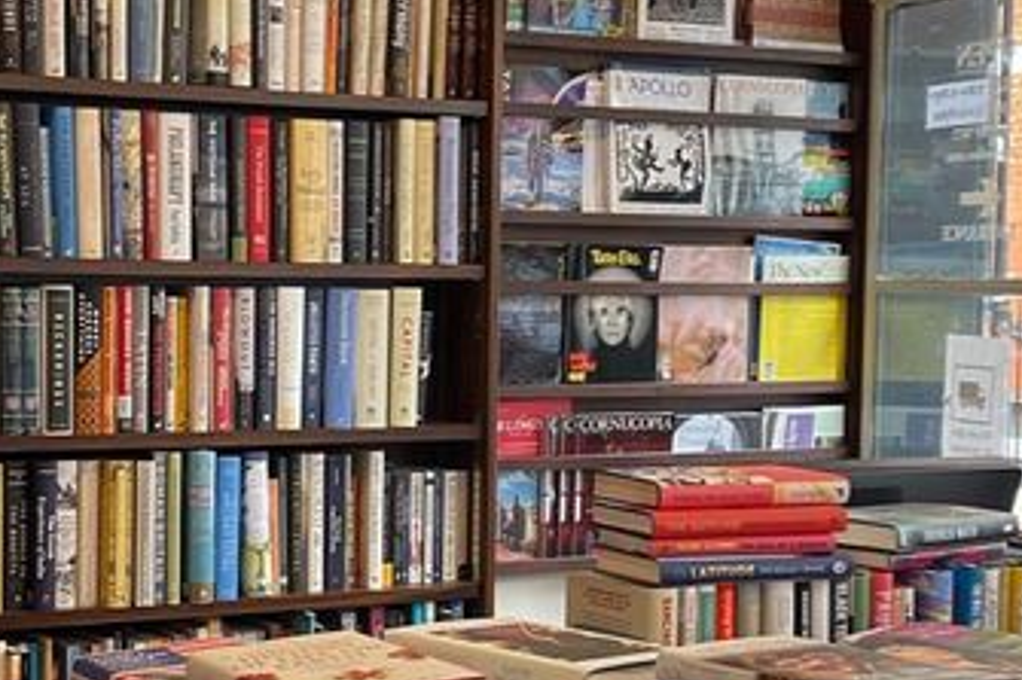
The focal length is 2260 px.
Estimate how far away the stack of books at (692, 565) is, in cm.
293.2
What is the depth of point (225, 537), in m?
4.039
